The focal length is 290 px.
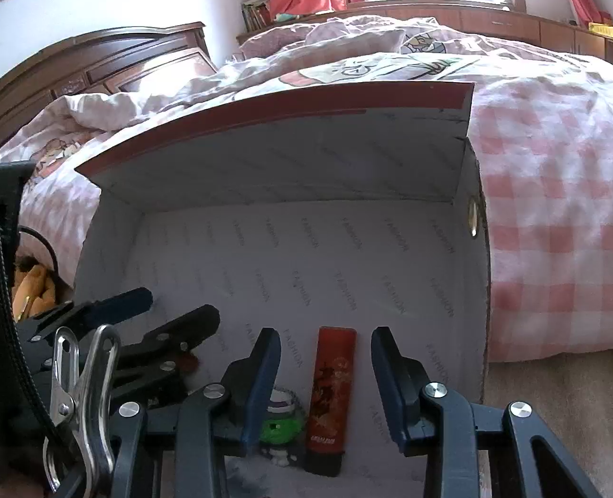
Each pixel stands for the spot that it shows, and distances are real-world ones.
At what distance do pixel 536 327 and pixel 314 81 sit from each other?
31.3cm

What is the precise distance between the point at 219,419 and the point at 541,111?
27.0 centimetres

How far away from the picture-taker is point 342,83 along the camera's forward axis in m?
0.097

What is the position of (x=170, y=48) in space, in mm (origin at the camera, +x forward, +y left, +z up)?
(1257, 807, 1159)

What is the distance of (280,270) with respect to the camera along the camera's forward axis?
179 mm

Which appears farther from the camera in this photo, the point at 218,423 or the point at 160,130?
the point at 160,130

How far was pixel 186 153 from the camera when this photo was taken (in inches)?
6.17

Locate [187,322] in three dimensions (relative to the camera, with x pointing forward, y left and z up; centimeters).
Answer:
(14.6, 6.5, -3.9)

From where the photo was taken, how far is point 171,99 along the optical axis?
48.9cm

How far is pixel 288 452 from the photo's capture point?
0.412 ft

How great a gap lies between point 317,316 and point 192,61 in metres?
1.822

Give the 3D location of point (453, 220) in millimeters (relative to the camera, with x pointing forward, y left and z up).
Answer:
(152, -84, 17)

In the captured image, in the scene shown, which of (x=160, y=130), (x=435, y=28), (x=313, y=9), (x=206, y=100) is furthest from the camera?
(x=313, y=9)

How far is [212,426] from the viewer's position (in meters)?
0.066

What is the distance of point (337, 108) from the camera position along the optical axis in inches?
4.27

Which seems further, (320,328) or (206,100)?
(206,100)

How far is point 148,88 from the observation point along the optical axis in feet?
3.749

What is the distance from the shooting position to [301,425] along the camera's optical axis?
0.428 ft

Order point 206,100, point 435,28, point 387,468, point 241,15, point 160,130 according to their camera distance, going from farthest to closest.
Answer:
1. point 241,15
2. point 435,28
3. point 206,100
4. point 160,130
5. point 387,468

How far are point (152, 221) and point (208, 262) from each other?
93 mm

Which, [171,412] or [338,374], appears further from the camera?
[338,374]

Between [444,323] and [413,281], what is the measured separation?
0.093ft

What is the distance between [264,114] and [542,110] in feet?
0.683
